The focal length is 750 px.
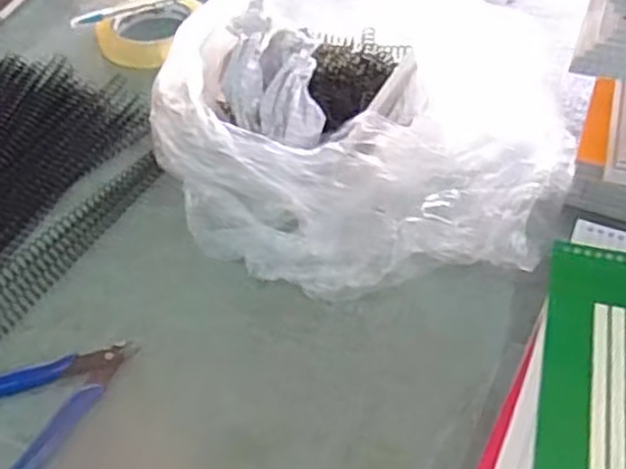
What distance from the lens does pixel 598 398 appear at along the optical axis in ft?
1.318

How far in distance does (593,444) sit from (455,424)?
80mm

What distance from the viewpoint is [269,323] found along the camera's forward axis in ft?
1.614

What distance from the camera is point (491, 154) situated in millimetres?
561

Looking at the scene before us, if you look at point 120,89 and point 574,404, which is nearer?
point 574,404

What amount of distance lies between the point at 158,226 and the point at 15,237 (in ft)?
0.334

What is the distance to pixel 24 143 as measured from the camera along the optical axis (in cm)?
60.1

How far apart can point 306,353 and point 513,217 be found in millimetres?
161

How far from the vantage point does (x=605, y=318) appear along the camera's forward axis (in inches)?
17.18

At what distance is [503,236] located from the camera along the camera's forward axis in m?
0.490

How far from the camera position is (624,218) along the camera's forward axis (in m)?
0.551

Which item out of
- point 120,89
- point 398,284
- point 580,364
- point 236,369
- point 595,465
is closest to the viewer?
point 595,465

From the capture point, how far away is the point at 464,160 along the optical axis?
564 millimetres

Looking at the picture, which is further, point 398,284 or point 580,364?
point 398,284

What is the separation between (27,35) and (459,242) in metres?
0.517

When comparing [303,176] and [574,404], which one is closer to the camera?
[574,404]

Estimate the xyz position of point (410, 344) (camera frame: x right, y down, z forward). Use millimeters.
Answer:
(62, 70, 480)

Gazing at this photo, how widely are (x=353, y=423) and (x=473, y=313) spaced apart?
0.117m

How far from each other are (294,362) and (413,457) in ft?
0.303

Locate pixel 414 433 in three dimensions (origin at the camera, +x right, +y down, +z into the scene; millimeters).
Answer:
(58, 114, 434)

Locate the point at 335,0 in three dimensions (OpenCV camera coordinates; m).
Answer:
(0.020, -0.209, 0.666)

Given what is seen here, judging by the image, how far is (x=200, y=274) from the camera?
52.5 cm

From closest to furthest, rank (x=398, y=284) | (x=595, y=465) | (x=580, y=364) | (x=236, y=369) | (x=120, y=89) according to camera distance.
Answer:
(x=595, y=465) < (x=580, y=364) < (x=236, y=369) < (x=398, y=284) < (x=120, y=89)
